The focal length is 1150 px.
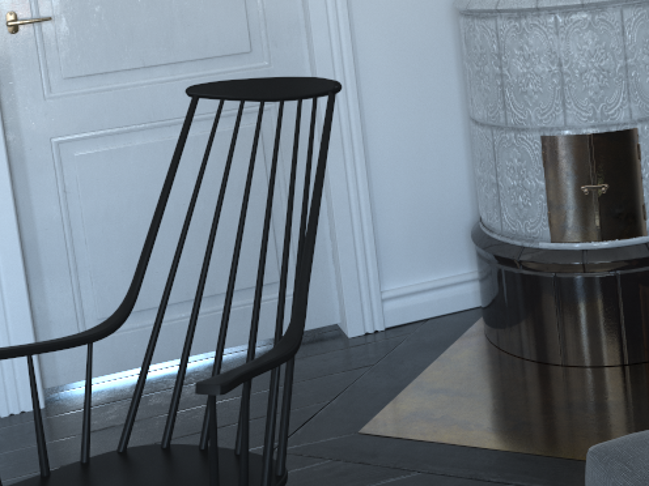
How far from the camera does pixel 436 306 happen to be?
383 cm

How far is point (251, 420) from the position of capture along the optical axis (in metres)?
3.30

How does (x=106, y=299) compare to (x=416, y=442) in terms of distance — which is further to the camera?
(x=106, y=299)

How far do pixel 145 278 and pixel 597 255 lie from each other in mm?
1376

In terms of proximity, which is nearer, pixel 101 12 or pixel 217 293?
pixel 101 12

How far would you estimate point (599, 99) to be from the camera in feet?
10.1

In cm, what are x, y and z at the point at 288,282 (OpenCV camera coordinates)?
(-11, 12, 378)

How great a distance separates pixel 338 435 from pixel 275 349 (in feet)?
3.40

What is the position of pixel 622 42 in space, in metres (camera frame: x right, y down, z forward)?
(0.81, -0.54, 3.04)

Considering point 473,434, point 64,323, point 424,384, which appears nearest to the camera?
point 473,434

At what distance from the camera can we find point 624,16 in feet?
9.93

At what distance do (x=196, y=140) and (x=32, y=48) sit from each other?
21.9 inches

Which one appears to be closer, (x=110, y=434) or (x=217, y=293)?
(x=110, y=434)

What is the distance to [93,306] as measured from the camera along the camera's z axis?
3646 millimetres

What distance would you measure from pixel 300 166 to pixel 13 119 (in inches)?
34.2

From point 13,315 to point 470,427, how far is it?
1371mm

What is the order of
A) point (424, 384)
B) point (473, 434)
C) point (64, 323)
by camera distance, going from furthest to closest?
1. point (64, 323)
2. point (424, 384)
3. point (473, 434)

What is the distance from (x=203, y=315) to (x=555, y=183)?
121cm

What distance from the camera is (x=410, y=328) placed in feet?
12.4

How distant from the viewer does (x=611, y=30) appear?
3031mm

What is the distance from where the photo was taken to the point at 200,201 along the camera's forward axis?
11.9ft

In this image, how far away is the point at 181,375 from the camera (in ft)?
8.01

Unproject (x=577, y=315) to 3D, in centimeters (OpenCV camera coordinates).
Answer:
(71, 20, 326)
